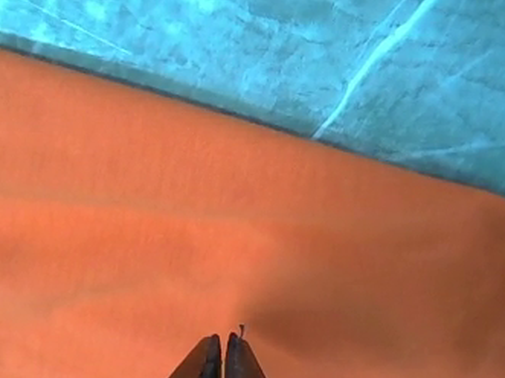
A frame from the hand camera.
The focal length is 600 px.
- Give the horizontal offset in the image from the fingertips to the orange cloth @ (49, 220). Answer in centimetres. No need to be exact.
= left: 4
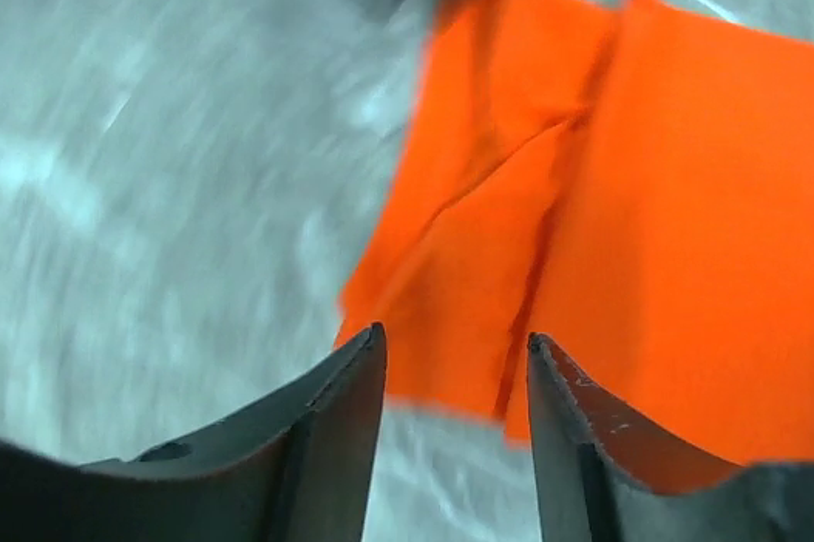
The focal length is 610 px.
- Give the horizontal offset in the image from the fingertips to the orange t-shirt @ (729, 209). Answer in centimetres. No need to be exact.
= right: 12
